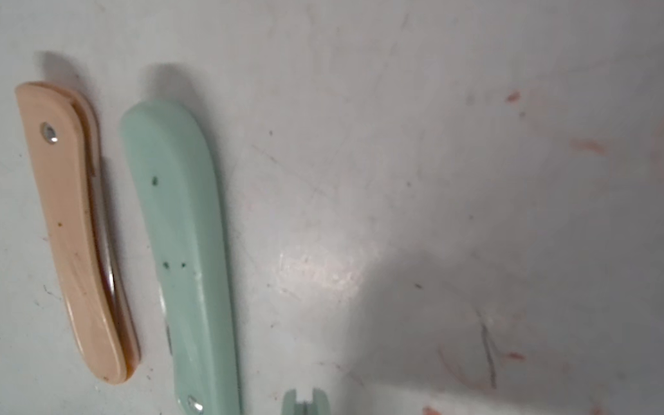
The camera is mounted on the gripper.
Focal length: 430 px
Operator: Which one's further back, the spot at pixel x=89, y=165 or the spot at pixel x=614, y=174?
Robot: the spot at pixel x=89, y=165
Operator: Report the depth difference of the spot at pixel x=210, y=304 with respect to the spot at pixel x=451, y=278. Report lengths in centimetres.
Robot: around 2.5 centimetres
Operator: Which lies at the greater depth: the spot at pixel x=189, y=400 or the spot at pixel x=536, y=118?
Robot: the spot at pixel x=189, y=400
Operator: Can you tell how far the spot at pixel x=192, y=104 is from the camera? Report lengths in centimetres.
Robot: around 9.6 centimetres
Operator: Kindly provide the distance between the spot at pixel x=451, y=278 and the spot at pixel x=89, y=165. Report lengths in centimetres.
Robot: around 9.9 centimetres
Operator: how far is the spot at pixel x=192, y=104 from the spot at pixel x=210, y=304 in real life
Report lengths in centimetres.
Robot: around 4.6 centimetres
